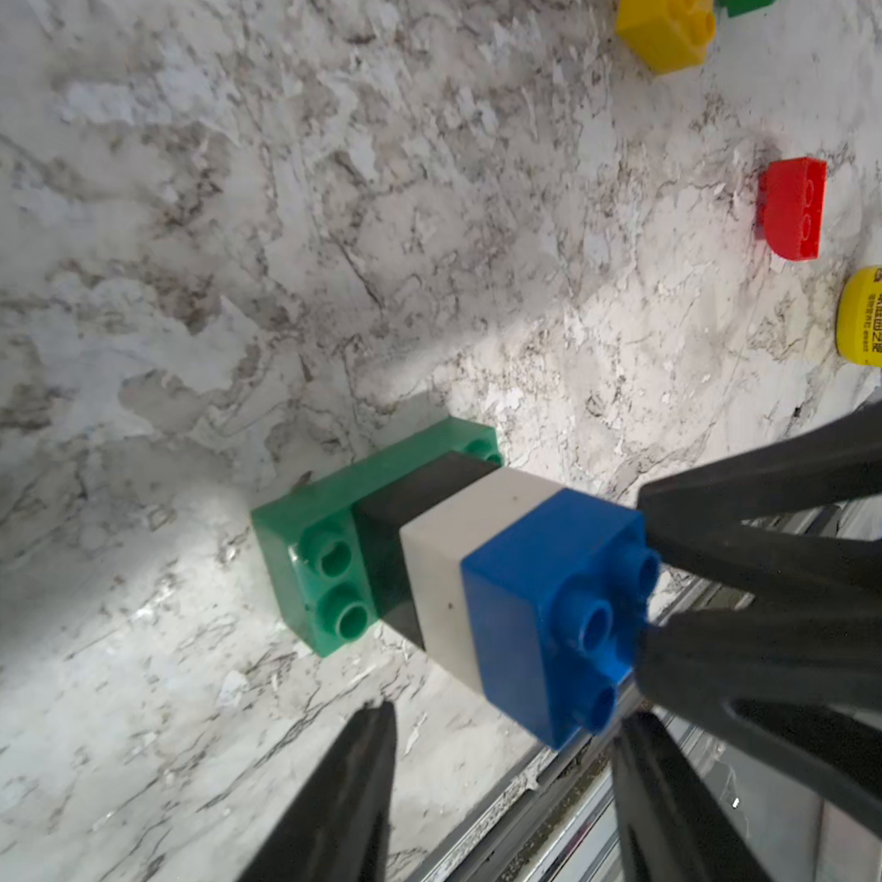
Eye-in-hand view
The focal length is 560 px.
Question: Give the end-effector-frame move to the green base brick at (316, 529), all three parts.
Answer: Left: 4 centimetres, then up: 1 centimetre, then forward: 4 centimetres

